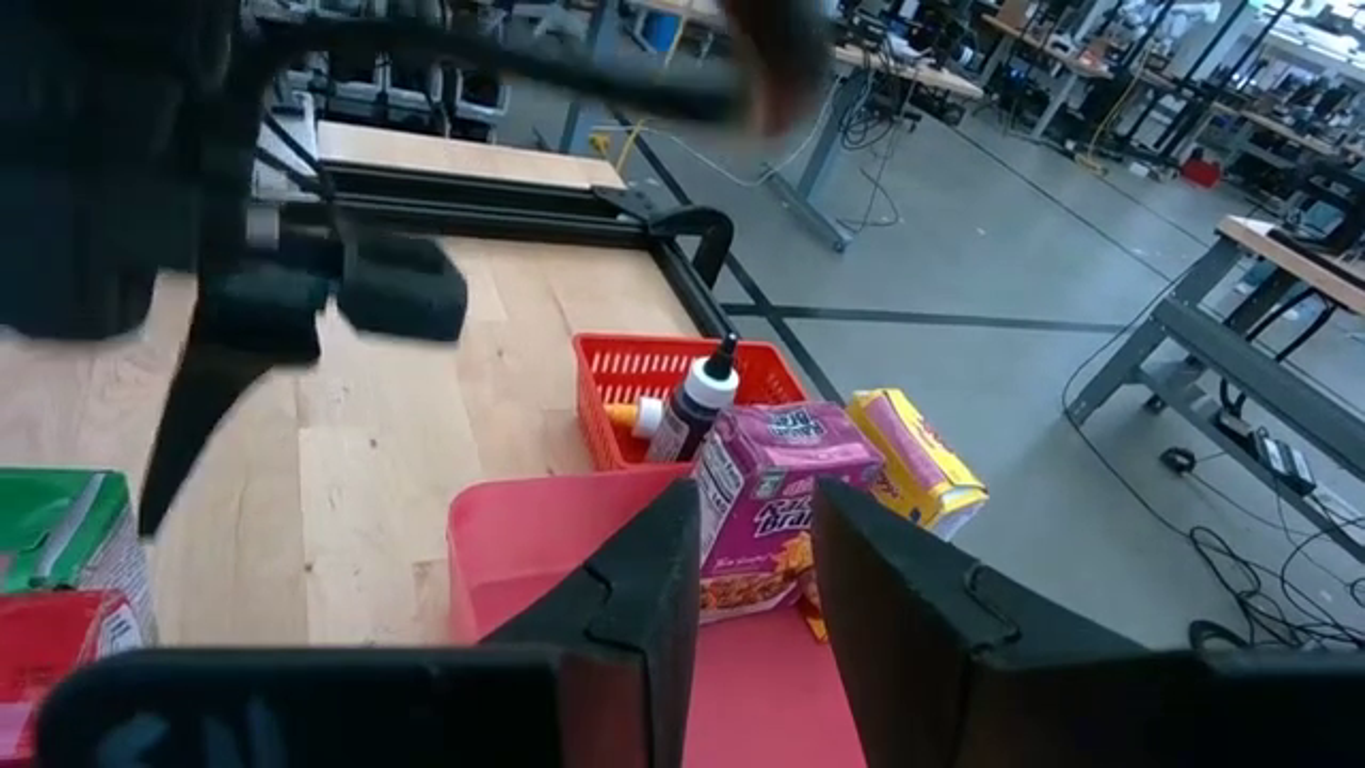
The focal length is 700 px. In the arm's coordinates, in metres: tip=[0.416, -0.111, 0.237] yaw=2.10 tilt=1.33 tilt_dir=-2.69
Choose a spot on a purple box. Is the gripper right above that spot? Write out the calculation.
Purple box: at (773, 489)
Spot straight below the gripper: below the image
Gap right in the image ≈ 0.065 m
Gap up in the image ≈ 0.143 m
Image right, in the arm's axes = (cos(yaw), sin(yaw)) = (cos(2.10), sin(2.10)) = (-0.505, 0.863)
Image up, in the arm's axes = (-sin(yaw), cos(yaw)) = (-0.863, -0.505)
Move = gap right × image right + gap up × image up = 0.065 × (-0.505, 0.863) + 0.143 × (-0.863, -0.505) = (-0.156, -0.016) m
Target = tip + move = (0.416, -0.111) + (-0.156, -0.016) = (0.260, -0.127) m
Length of the move = √((-0.156)² + (-0.016)²) = 0.157 m
Lined up (within 0.02 m)? 0.157 ≥ 0.02, so no
